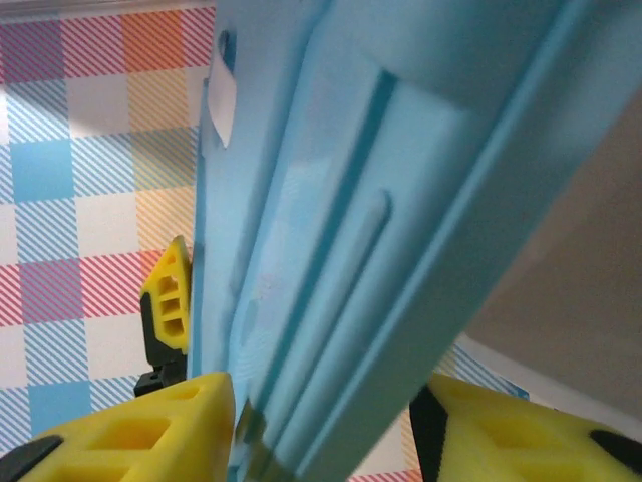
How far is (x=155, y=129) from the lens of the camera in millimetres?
567

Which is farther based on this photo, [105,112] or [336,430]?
[105,112]

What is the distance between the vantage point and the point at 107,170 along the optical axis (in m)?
0.56

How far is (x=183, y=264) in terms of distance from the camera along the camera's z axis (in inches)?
8.59

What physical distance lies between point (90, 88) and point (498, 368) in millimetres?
624

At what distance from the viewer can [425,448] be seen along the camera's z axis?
0.271ft

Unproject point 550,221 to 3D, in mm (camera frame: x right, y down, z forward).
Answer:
(159, -14, 266)

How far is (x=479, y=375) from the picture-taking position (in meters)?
0.56

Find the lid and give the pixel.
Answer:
(381, 201)

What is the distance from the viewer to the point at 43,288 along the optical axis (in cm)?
55.7

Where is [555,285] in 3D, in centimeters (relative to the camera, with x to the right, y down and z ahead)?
(16.0, 2.9, 26.2)

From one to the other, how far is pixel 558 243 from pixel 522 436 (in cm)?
23.6

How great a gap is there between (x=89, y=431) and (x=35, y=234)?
61.4cm

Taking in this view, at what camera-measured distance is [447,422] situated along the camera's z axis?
2.73 inches

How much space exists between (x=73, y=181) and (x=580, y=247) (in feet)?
2.01

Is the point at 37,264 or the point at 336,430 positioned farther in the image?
the point at 37,264

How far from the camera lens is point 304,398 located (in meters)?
0.07
